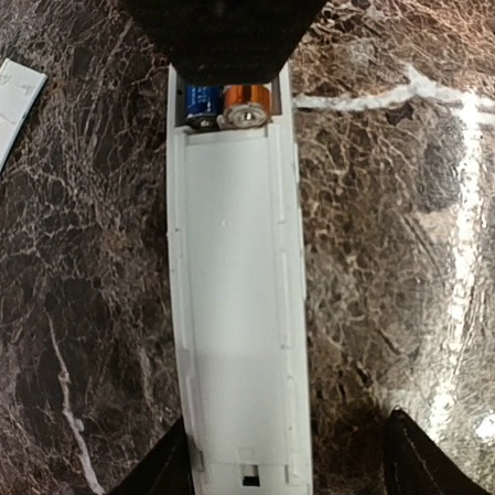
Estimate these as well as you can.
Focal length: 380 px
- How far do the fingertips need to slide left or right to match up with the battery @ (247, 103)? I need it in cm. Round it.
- Best guess: 1 cm left.
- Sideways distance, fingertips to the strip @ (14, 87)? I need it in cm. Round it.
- Close to 10 cm left.
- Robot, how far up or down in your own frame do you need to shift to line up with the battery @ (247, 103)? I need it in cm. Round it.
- Moving 8 cm up aligns it.
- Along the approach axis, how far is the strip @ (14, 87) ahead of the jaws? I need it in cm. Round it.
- I'd say 6 cm.
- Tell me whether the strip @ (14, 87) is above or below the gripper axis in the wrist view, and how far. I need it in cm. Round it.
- Roughly 9 cm up.
